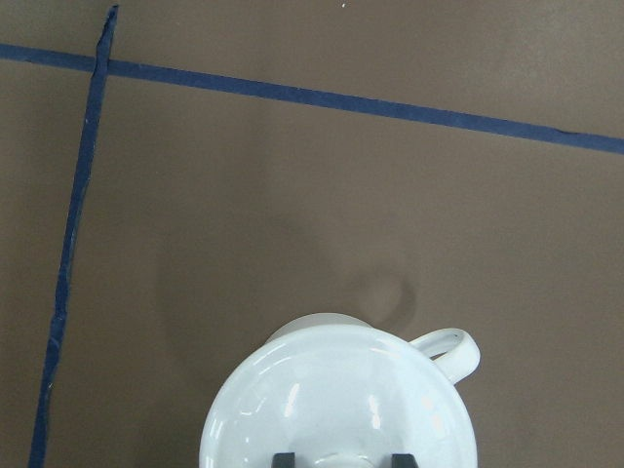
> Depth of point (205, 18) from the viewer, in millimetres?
289 millimetres
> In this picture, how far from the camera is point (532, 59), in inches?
11.4 inches
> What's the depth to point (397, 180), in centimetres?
28.8 centimetres
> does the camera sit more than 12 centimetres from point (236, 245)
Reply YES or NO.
YES
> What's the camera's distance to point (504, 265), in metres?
0.288 metres
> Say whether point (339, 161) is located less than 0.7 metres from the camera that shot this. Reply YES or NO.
YES
